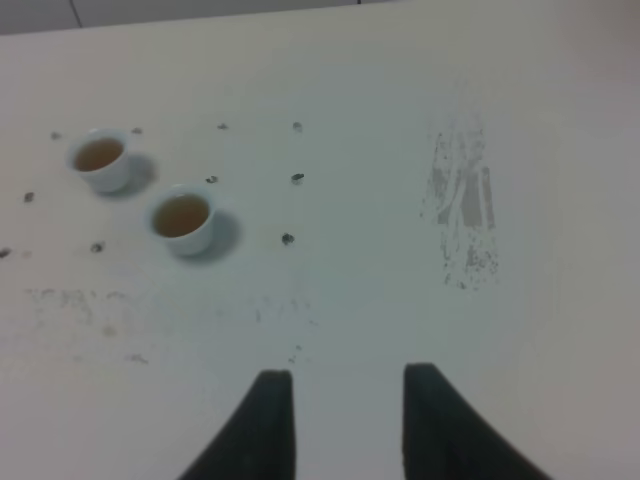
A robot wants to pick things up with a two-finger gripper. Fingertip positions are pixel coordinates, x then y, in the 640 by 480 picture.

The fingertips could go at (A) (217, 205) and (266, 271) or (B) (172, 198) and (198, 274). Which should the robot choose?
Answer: B

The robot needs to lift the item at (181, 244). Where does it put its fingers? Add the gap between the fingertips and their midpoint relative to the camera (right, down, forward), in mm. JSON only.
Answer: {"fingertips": [[143, 244], [229, 210]], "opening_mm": 71, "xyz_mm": [-104, -13, 475]}

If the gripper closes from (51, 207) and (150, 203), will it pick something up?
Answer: No

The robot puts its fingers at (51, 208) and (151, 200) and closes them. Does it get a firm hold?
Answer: No

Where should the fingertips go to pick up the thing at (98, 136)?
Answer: [[68, 182], [147, 157]]

